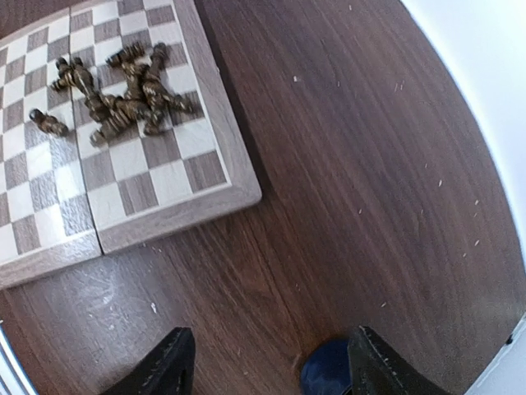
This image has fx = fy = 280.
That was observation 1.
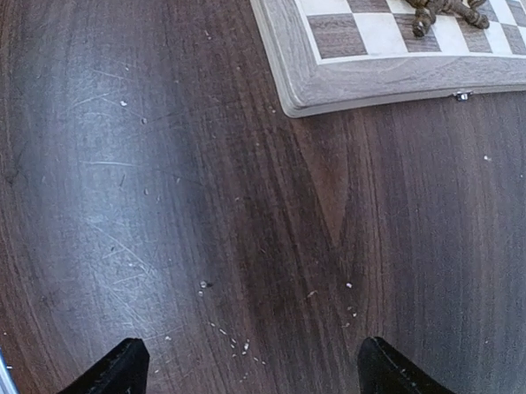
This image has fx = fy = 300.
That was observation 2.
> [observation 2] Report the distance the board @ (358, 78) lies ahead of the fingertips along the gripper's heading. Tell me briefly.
Approx. 10.5 cm.
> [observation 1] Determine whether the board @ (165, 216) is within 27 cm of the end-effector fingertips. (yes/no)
Yes
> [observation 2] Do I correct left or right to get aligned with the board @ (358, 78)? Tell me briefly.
The board @ (358, 78)? right.
